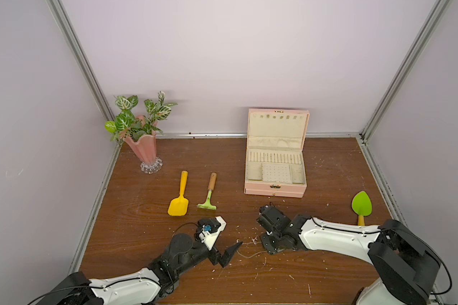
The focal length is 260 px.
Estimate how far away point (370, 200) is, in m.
0.998
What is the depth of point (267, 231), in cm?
72.8
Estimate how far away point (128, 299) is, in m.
0.536
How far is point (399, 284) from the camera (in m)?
0.450
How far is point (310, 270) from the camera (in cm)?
84.8
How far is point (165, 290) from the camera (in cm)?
63.4
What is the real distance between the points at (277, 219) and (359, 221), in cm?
41.8
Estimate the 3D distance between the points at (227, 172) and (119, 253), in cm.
50.1
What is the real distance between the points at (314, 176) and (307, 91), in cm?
35.2
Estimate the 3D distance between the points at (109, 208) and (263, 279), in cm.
63.0
